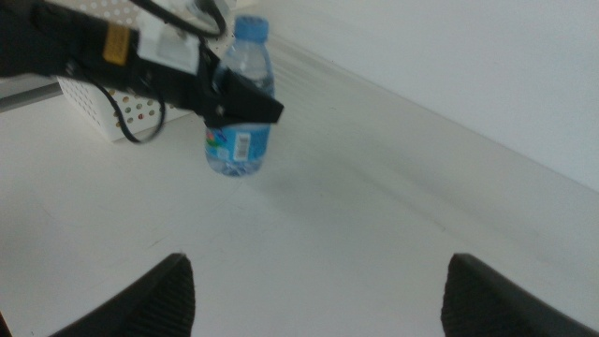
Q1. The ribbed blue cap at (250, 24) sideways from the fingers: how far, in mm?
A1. 49 millimeters left

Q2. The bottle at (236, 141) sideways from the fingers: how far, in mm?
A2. 67 millimeters left

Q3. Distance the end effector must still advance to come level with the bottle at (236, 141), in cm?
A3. 28.5 centimeters

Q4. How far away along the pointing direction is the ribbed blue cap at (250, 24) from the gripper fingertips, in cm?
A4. 28.1 centimeters

